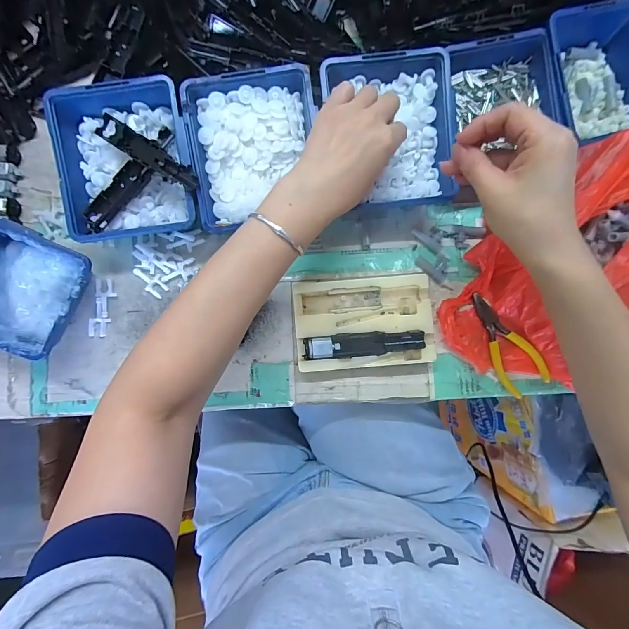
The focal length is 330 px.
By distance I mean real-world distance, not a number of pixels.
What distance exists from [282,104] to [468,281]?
260 millimetres

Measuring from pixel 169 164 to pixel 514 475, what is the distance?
2.691 feet

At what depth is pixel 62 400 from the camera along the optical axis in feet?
1.129

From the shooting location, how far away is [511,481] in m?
0.695

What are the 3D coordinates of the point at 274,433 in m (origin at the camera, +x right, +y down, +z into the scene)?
(-0.054, 0.161, 0.445)

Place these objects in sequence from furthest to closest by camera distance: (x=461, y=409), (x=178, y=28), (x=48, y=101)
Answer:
(x=461, y=409) → (x=178, y=28) → (x=48, y=101)

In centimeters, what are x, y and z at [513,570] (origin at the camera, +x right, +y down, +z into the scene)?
(40.2, 51.7, 66.4)

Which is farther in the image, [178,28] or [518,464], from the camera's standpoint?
[518,464]

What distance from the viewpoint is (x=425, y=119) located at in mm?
325

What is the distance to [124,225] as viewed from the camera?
1.065 ft

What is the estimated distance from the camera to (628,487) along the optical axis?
0.261m

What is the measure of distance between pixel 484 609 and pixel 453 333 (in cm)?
21.1

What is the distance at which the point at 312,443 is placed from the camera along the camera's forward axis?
43.5 centimetres

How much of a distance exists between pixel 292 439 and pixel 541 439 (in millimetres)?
476

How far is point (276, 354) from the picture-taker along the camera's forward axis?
0.350 meters

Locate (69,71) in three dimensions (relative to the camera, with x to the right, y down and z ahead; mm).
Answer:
(-275, -273, 370)

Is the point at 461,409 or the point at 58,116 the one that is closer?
the point at 58,116

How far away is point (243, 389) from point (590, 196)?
0.377 meters

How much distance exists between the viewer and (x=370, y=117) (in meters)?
0.267

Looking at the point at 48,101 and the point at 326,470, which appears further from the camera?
the point at 326,470

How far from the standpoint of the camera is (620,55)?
0.345 metres

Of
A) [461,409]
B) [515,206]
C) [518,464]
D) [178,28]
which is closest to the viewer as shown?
[515,206]

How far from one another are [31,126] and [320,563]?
51.8 centimetres
